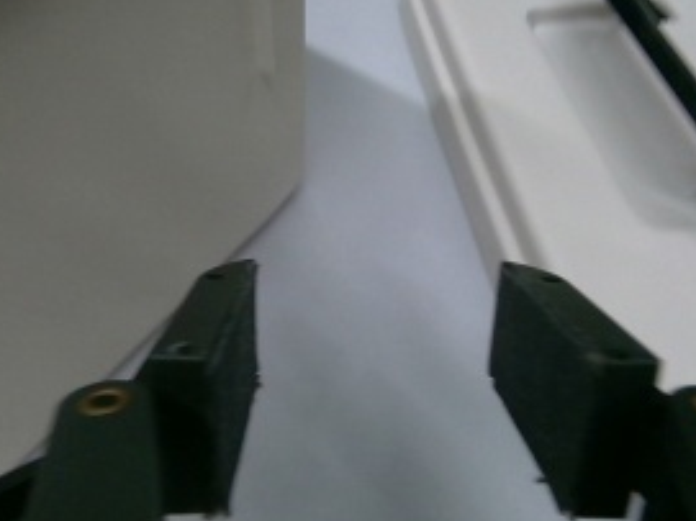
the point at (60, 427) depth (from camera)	6.1 centimeters
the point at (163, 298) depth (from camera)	16.8 centimeters
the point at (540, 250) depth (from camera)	16.8 centimeters
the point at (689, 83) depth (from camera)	17.2 centimeters
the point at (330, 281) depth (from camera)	18.8 centimeters
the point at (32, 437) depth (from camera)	14.3 centimeters
